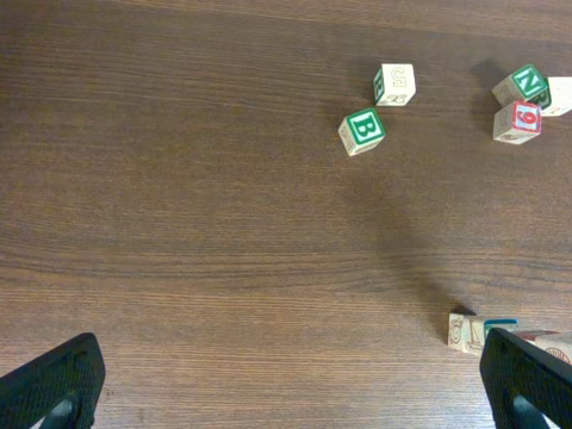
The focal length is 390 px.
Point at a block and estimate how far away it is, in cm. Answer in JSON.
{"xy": [393, 79], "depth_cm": 36.3}
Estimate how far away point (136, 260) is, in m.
0.341
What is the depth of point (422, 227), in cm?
37.3
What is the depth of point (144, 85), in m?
0.370
